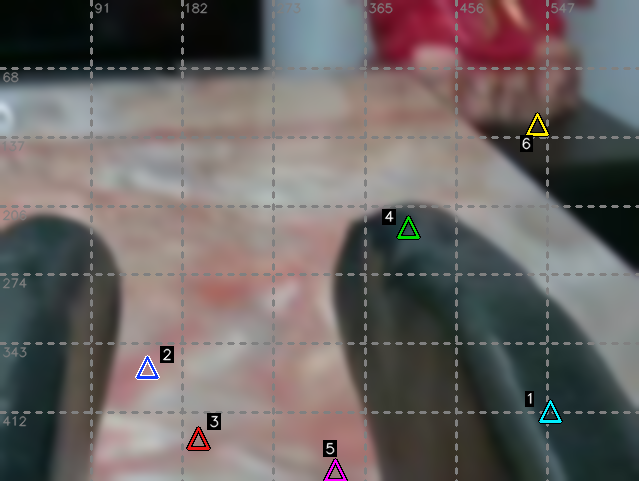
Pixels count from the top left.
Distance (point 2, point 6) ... 67.4 centimeters
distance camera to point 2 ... 37.4 centimeters
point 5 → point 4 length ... 24.0 centimeters
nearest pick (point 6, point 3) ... point 3
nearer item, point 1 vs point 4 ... point 1
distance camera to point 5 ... 31.9 centimeters
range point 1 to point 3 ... 27.8 centimeters
